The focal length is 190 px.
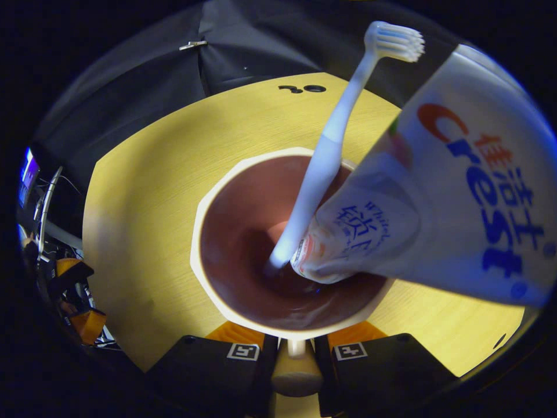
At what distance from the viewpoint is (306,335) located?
2.42 inches

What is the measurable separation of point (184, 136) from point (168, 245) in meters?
0.244

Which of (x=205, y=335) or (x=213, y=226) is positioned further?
(x=205, y=335)

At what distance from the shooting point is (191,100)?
0.691 meters

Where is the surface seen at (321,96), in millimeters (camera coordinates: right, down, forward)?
(88, -287, 336)

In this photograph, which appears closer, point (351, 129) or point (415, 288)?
point (415, 288)

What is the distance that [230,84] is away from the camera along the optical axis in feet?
1.914

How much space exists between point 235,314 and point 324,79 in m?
0.579

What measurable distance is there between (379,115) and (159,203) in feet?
1.418

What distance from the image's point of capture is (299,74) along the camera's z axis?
16.42 inches

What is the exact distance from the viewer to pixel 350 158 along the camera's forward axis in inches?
9.36

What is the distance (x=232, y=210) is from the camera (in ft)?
0.328

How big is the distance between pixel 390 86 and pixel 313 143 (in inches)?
10.89

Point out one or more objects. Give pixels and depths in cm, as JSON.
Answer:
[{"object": "cup handle", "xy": [296, 347], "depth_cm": 6.2}]

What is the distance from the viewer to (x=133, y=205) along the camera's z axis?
245 millimetres

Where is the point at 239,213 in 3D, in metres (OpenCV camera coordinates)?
(-0.023, 0.003, 0.107)

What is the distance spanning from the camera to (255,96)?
1.181ft

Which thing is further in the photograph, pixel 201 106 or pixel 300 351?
pixel 201 106
